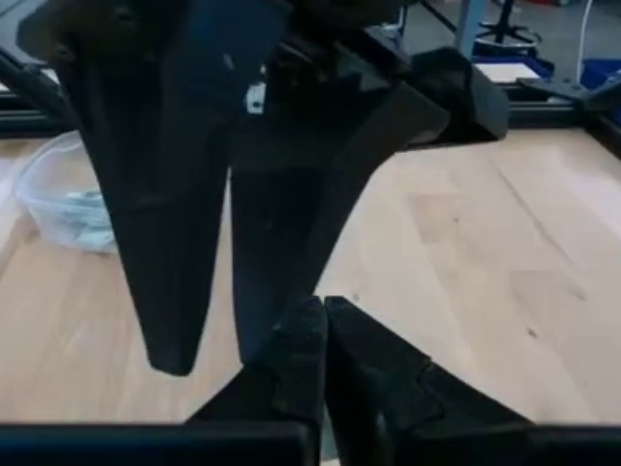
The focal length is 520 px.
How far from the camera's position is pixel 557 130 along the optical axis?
528 mm

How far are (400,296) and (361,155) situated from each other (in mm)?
202

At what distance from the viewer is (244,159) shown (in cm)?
15.8

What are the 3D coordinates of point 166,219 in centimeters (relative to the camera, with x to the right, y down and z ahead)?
(-3.1, -0.3, 10.8)

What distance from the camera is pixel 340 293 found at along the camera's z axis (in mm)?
327

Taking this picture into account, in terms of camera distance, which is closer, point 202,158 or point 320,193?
point 202,158

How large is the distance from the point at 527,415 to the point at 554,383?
0.029 metres

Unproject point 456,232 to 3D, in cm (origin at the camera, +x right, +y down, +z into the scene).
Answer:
(10.4, -0.1, 38.5)

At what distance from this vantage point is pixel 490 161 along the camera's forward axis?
47.1 centimetres

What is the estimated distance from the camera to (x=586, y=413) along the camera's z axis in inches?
10.49

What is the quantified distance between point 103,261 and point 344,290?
0.161 meters

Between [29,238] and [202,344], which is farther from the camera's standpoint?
[29,238]

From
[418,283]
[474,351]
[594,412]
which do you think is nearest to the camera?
[594,412]

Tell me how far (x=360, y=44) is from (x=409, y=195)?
0.290m

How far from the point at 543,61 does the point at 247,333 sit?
125.30 inches

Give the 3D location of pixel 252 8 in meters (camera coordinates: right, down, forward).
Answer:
(-0.011, -0.043, 0.100)

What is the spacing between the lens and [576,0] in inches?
155.00

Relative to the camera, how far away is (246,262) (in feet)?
0.480

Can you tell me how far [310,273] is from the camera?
0.136 metres

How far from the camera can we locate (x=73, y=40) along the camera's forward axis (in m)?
0.103

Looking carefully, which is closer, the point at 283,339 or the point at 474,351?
the point at 283,339

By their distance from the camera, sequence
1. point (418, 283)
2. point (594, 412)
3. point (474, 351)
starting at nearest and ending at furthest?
point (594, 412) → point (474, 351) → point (418, 283)

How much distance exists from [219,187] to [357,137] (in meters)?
0.043
